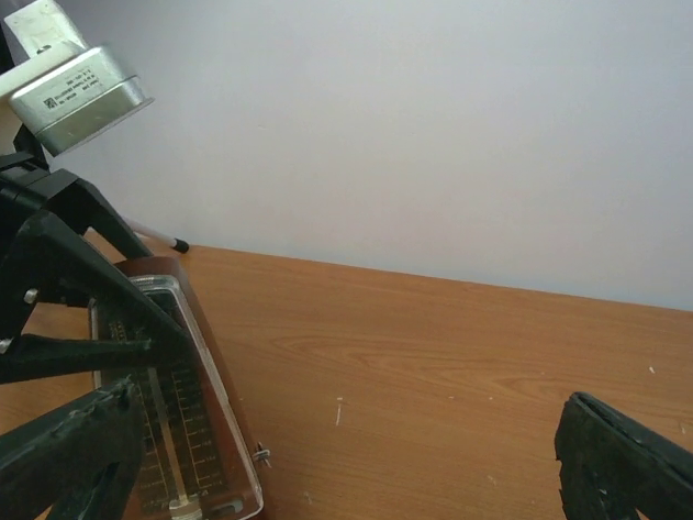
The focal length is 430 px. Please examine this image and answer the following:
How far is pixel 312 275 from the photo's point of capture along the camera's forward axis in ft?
2.001

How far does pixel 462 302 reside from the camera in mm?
540

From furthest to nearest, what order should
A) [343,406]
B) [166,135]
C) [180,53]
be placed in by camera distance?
[166,135], [180,53], [343,406]

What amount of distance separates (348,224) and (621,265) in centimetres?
35.2

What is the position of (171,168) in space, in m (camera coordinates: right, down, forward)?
(-0.277, -0.144, 0.677)

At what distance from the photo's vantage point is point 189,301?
0.676ft

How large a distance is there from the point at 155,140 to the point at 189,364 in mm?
568

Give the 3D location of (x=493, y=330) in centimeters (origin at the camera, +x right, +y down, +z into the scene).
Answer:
(16.6, 7.9, 48.6)

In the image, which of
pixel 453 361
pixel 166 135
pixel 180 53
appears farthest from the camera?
pixel 166 135

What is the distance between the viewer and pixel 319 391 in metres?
0.405

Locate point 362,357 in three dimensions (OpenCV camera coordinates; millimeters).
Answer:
(17, 102, 449)

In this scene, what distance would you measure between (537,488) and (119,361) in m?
0.296

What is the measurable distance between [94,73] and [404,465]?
319 millimetres

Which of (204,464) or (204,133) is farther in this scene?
(204,133)

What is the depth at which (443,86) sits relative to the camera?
1.641 ft

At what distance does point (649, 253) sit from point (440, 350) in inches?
11.22

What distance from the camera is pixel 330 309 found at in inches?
20.95

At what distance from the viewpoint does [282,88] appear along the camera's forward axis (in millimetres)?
563

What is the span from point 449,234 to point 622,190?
204 mm

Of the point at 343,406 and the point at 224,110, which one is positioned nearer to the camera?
the point at 343,406

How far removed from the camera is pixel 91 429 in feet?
0.237

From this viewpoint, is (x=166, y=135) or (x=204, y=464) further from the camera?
(x=166, y=135)

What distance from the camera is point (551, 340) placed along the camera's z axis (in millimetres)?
467
